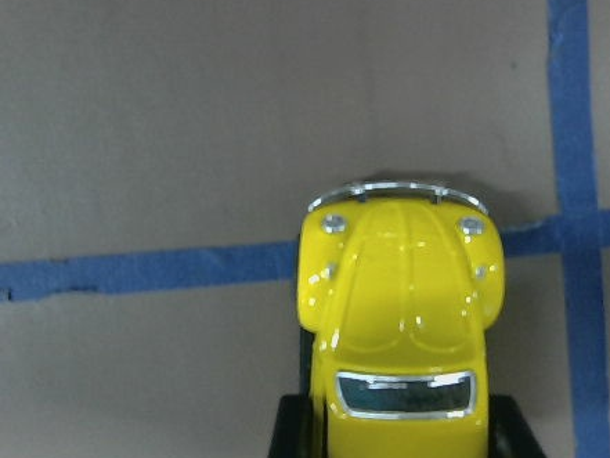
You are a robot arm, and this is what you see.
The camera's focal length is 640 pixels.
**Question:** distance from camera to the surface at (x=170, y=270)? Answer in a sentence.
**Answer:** From the lens, the surface at (x=170, y=270) is about 16.4 centimetres away.

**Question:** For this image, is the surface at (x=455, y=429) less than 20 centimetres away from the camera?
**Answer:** Yes

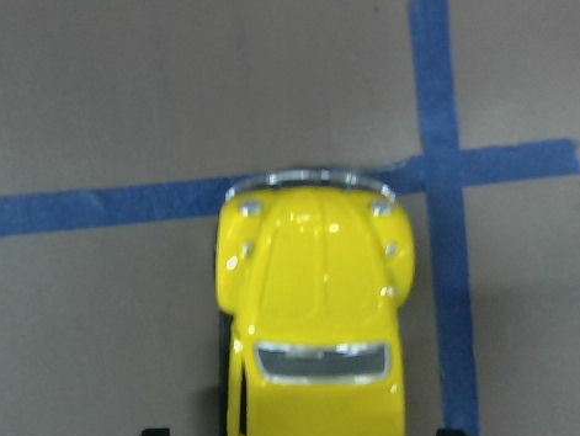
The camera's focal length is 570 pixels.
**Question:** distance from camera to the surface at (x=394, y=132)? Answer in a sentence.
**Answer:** From the lens, the surface at (x=394, y=132) is about 15.9 centimetres away.

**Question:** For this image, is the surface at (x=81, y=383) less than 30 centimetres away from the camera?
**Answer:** Yes

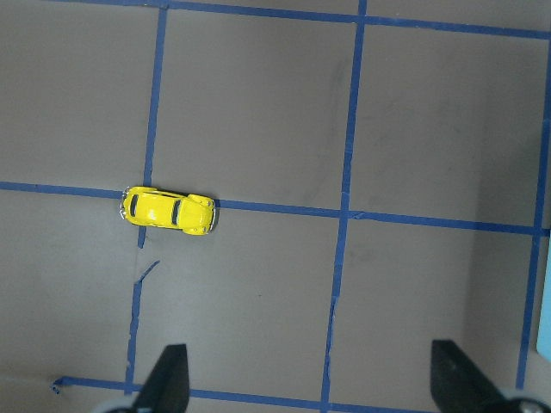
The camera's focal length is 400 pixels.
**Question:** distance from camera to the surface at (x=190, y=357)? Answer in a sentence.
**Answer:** From the lens, the surface at (x=190, y=357) is about 49.6 centimetres away.

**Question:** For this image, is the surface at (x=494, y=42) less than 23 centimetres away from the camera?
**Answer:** No

